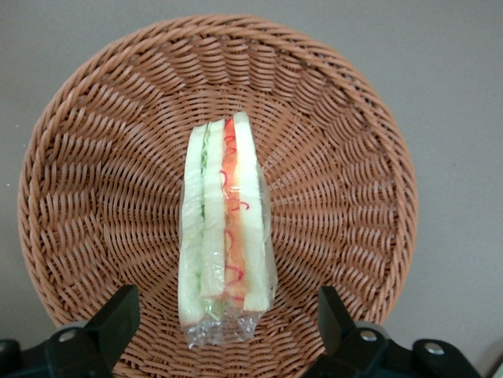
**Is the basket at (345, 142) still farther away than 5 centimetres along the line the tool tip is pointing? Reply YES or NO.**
YES

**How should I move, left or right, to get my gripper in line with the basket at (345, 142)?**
Right

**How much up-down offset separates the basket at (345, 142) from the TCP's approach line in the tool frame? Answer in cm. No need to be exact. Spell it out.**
Up eight centimetres

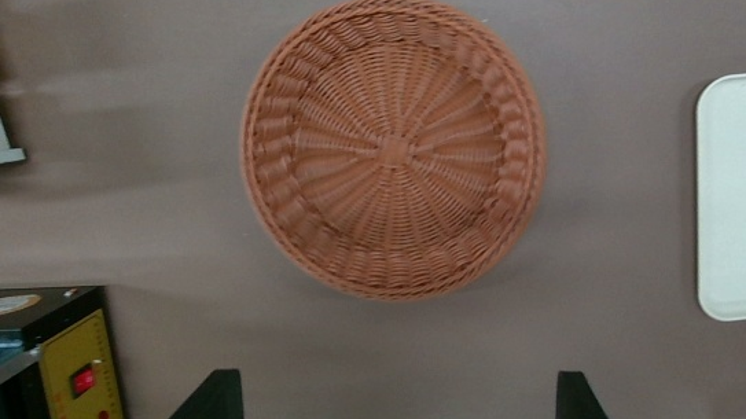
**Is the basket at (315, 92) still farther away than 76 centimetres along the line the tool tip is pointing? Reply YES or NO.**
NO

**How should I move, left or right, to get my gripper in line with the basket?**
Left

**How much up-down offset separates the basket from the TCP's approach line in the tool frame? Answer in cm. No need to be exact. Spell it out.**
Up ten centimetres

